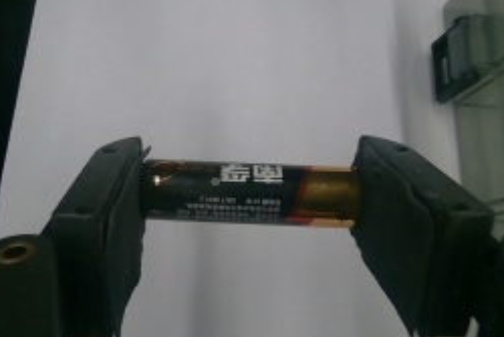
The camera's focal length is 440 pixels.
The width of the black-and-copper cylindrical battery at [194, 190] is 11 millimetres.
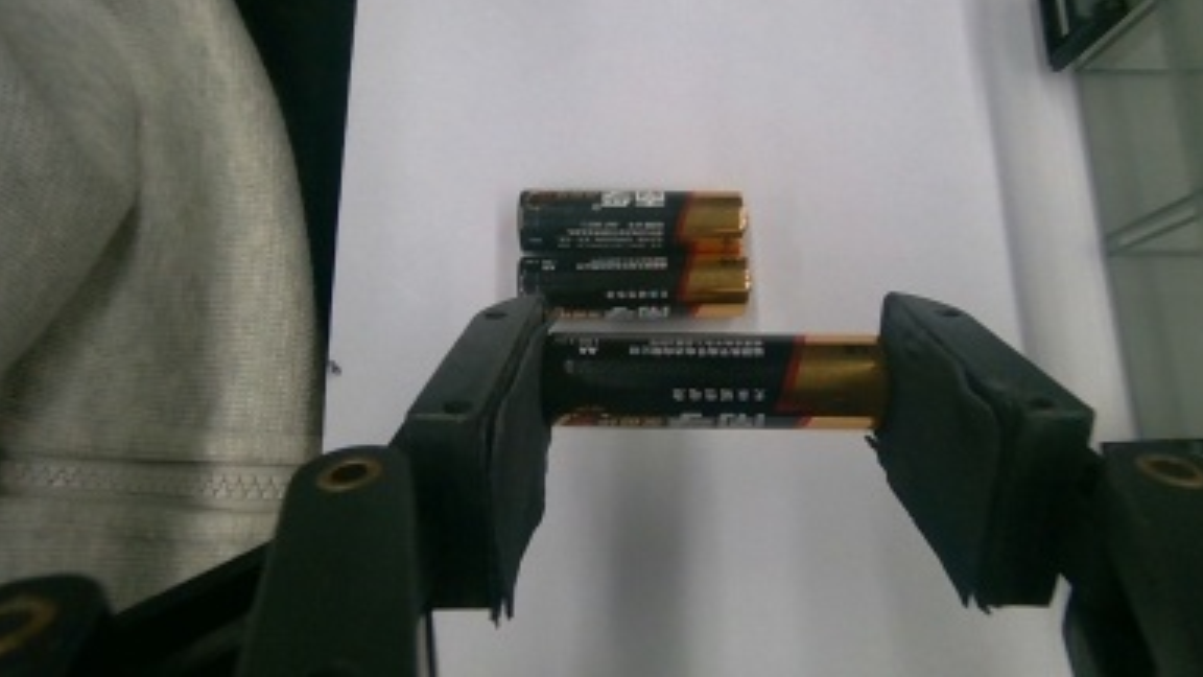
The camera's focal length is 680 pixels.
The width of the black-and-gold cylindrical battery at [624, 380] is 11 millimetres.
